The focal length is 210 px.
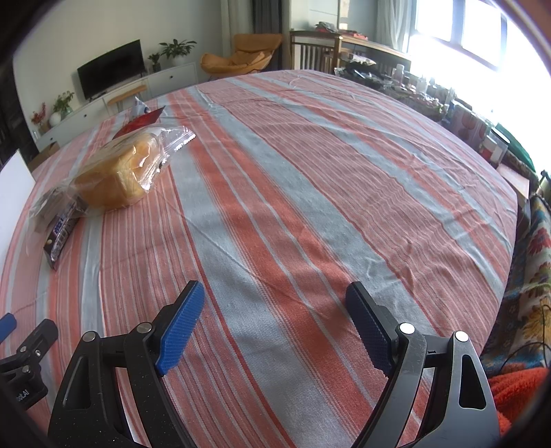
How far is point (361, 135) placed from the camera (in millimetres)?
242

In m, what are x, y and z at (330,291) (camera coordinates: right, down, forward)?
(0.034, 0.037, 0.119)

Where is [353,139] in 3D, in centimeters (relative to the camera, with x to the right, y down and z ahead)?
(10.1, -11.1, 23.5)

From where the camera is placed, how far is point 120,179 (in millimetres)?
140

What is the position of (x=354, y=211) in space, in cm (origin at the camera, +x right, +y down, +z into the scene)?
(6.5, -1.4, 16.0)

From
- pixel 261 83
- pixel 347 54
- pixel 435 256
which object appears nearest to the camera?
pixel 435 256

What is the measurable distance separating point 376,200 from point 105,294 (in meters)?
0.229

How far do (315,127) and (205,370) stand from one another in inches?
10.84

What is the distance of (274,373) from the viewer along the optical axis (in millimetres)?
91

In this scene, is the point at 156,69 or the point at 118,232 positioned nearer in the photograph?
the point at 118,232

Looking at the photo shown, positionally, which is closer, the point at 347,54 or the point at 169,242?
the point at 169,242

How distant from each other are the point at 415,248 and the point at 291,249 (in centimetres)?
9.5

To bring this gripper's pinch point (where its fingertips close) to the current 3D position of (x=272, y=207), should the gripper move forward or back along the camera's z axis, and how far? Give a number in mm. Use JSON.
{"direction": "forward", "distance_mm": 32}

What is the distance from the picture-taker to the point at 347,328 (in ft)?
0.342

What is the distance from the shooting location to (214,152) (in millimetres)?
215

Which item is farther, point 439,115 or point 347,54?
point 347,54

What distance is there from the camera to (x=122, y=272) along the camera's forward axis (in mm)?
125

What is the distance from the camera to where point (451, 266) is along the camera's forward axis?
0.404 feet

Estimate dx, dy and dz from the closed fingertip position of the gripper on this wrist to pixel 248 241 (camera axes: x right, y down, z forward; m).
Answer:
(-0.017, -0.028, 0.014)

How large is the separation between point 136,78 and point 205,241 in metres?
2.933

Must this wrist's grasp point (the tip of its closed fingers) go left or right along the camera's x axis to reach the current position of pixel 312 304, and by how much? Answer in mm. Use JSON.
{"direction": "right", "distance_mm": 22}

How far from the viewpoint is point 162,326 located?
0.233ft

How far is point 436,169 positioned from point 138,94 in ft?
9.322

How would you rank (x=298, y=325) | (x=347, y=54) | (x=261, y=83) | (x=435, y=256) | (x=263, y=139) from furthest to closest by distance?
(x=347, y=54) → (x=261, y=83) → (x=263, y=139) → (x=435, y=256) → (x=298, y=325)

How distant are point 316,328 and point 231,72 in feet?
6.377

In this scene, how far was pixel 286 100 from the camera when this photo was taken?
1.065 feet

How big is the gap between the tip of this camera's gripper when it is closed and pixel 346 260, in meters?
0.050
